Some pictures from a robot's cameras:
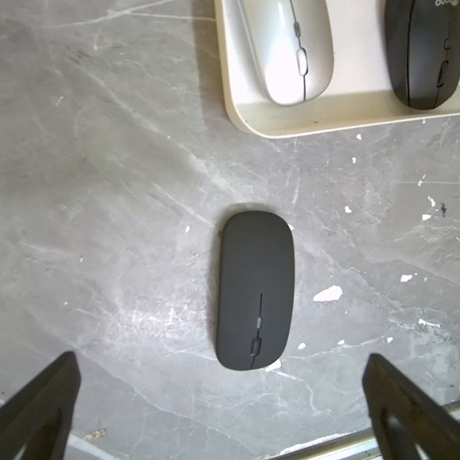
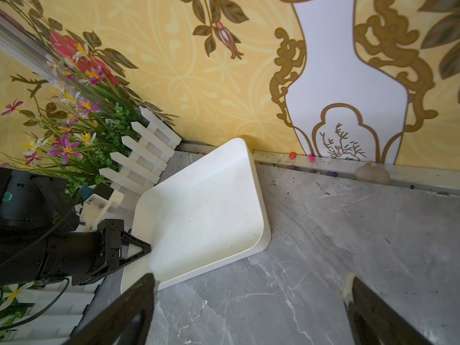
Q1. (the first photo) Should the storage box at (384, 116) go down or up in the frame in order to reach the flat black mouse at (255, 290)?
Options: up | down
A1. down

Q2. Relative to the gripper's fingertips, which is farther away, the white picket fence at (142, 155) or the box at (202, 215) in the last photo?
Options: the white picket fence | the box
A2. the white picket fence

